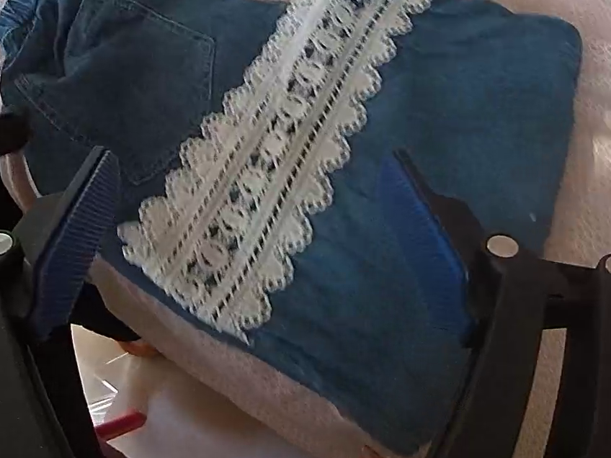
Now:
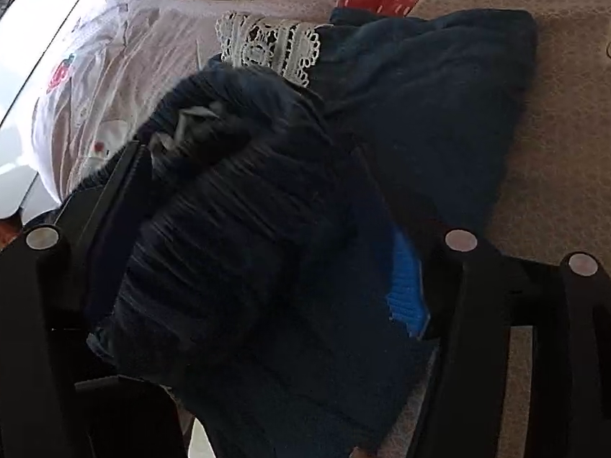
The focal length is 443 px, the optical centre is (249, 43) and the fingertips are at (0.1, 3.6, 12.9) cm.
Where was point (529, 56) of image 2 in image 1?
[581, 58]
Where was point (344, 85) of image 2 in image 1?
[445, 35]
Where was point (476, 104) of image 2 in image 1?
[562, 77]
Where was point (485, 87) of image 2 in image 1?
[567, 68]
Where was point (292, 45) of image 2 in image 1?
out of view
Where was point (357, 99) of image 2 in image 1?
[457, 49]
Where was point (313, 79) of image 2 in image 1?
[416, 24]
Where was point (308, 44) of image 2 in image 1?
out of view
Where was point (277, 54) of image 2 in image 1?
out of view
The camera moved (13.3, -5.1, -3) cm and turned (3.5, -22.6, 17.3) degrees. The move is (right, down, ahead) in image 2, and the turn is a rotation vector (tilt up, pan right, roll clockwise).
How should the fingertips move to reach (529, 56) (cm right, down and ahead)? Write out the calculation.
In image 1: (581, 58)
Lens distortion: too large to triangulate
Depth by eye ≈ 13.9 cm
Right of the camera ≈ 10.3 cm
Down from the camera ≈ 0.5 cm
From the fingertips = (right, down, depth) - fingertips = (10.3, 0.5, 13.9) - (0.1, 3.6, 12.9) = (10.2, -3.1, 1.0) cm
Between the fingers? no
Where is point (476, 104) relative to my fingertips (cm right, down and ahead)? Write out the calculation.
In image 1: (562, 77)
Lens distortion: too large to triangulate
Depth by eye ≈ 13.5 cm
Right of the camera ≈ 7.7 cm
Down from the camera ≈ 2.0 cm
From the fingertips = (right, down, depth) - fingertips = (7.7, 2.0, 13.5) - (0.1, 3.6, 12.9) = (7.6, -1.6, 0.6) cm
Between the fingers? no
